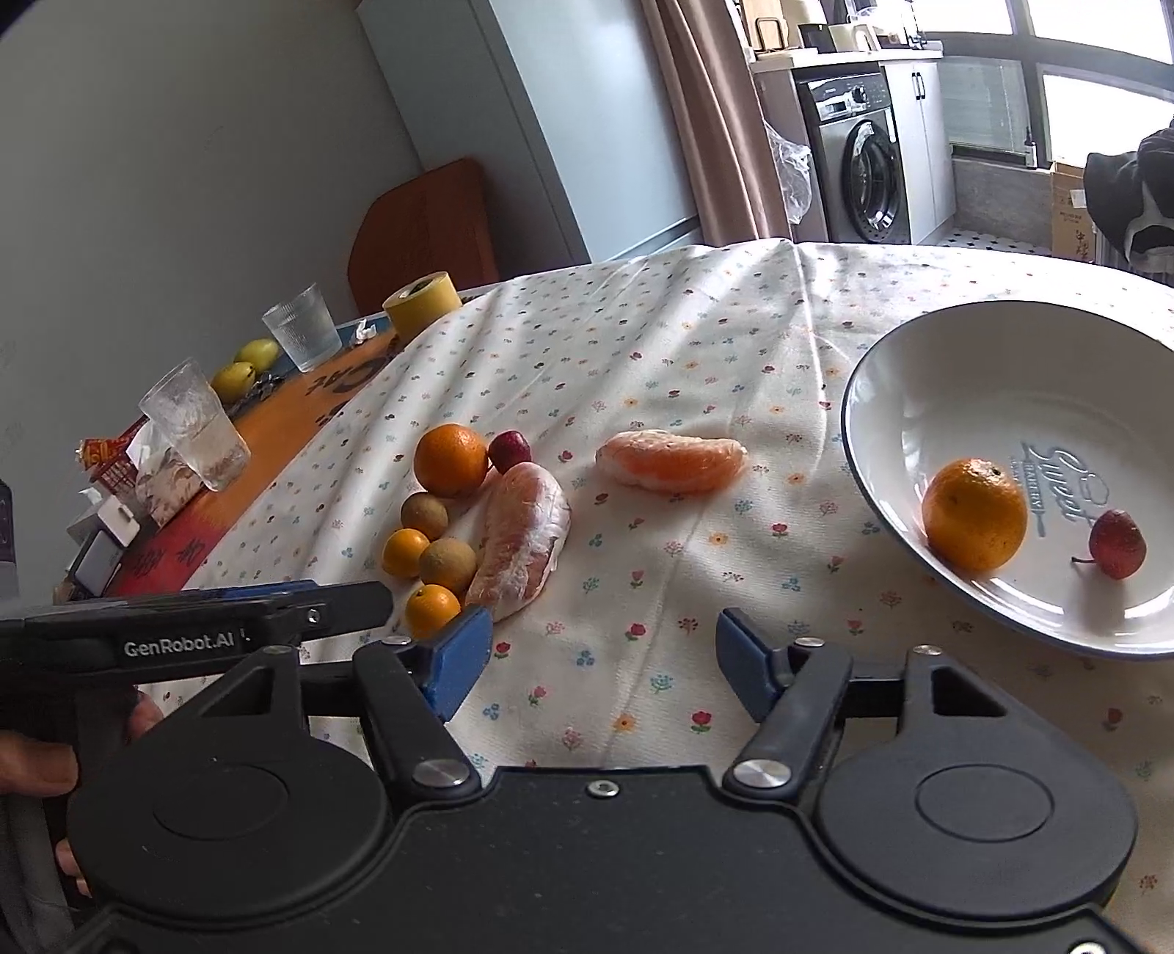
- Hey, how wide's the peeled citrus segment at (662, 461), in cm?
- Approx. 2.7 cm.
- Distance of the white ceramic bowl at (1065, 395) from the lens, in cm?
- Approx. 19.7 cm.
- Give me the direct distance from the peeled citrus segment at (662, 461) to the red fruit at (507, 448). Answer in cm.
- Approx. 9.3 cm.
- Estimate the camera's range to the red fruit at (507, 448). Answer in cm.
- Approx. 29.5 cm.
